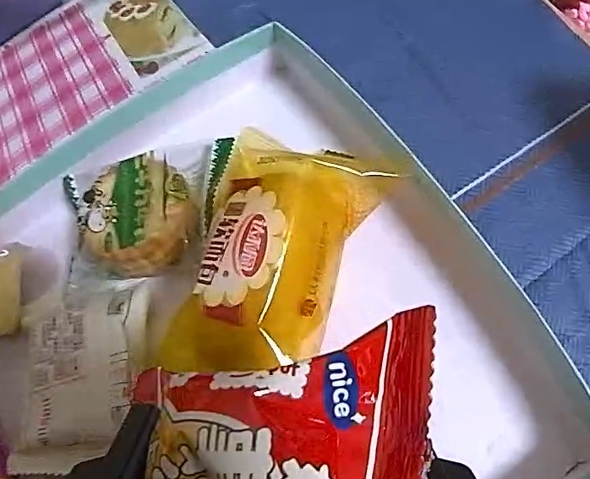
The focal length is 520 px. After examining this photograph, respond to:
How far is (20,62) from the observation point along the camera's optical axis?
0.978 ft

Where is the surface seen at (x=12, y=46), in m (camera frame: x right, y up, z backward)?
(-0.195, 0.140, -0.308)

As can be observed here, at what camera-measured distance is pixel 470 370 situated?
183mm

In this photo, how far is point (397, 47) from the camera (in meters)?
0.253

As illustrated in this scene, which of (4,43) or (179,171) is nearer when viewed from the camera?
(179,171)

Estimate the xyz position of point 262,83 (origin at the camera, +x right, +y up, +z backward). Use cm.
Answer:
(-1.6, 7.9, -25.2)

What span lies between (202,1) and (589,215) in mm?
244

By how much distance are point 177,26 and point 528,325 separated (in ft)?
0.803

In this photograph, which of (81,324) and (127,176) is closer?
(81,324)

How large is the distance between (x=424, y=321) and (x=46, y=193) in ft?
0.672

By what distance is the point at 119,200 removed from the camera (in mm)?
210

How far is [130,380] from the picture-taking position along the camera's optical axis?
0.562ft

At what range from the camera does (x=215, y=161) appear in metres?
0.224

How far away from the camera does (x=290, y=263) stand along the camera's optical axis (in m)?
0.160

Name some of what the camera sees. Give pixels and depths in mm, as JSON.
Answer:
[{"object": "yellow packet", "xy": [280, 248], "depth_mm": 159}, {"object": "green-wrapped cookie", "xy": [136, 214], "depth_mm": 205}]

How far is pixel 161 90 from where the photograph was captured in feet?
0.751

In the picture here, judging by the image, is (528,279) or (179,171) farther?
(179,171)

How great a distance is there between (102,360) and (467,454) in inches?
5.47
